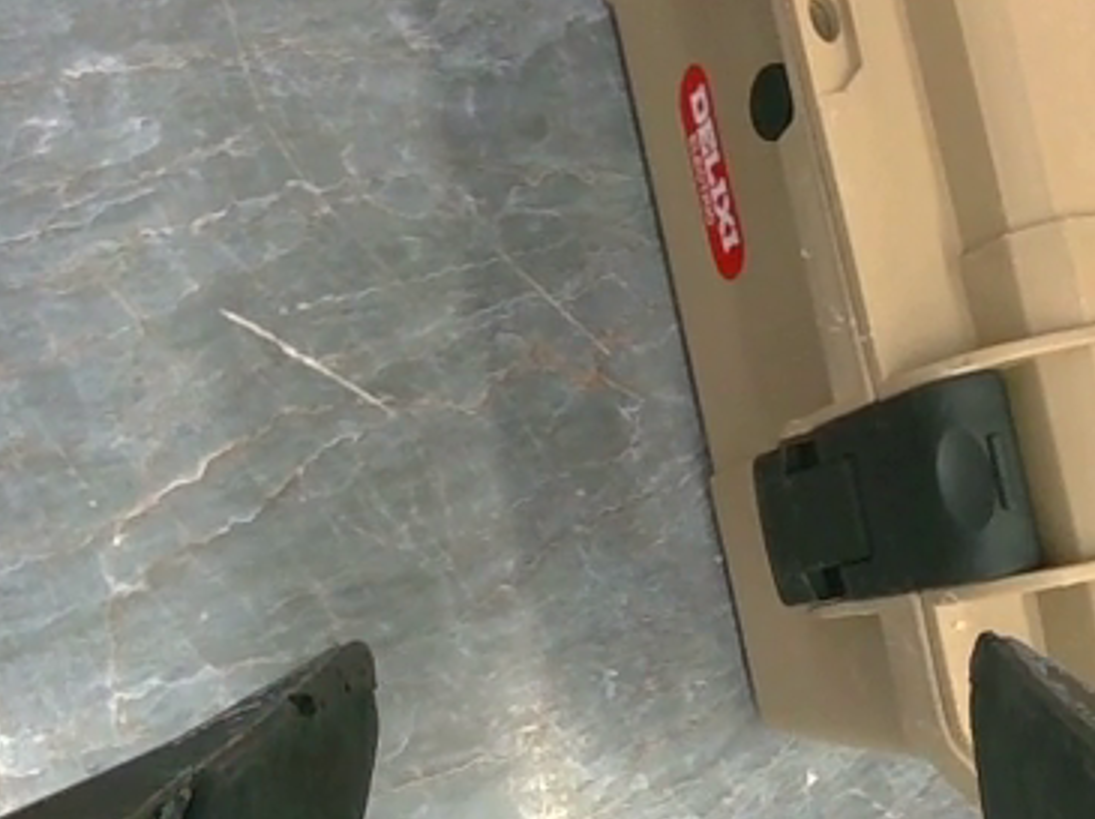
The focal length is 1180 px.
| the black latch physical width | 50 millimeters. |
